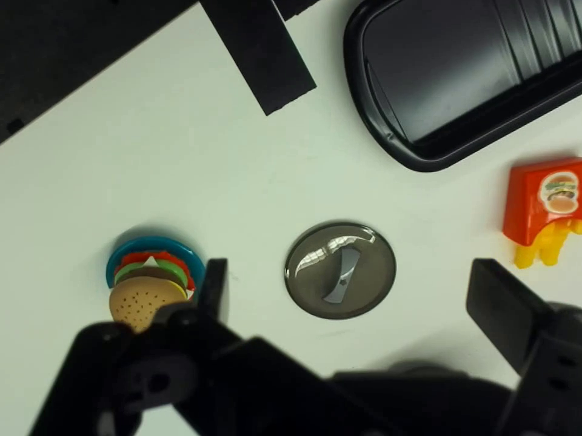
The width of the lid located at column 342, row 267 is 113 mm.
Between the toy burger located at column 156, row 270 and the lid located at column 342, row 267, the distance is 179 mm.
